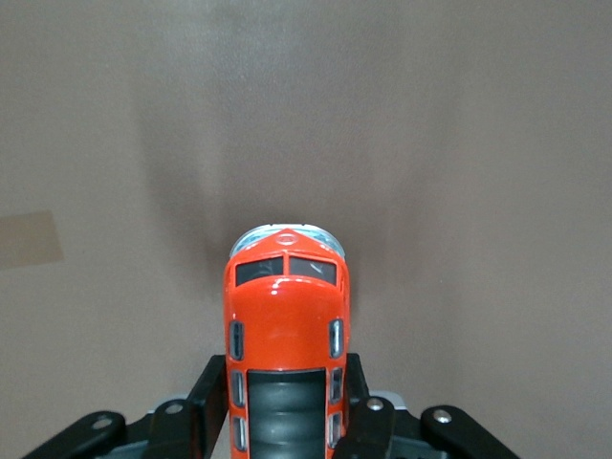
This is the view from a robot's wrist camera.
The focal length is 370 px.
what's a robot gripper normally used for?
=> grabbing and holding objects
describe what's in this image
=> A shiny toy vehicle is held between two black gripper fingers over a plain greyish surface, with a tan patch off to the left.
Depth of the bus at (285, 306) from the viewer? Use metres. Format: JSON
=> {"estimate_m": 0.123}
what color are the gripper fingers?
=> black
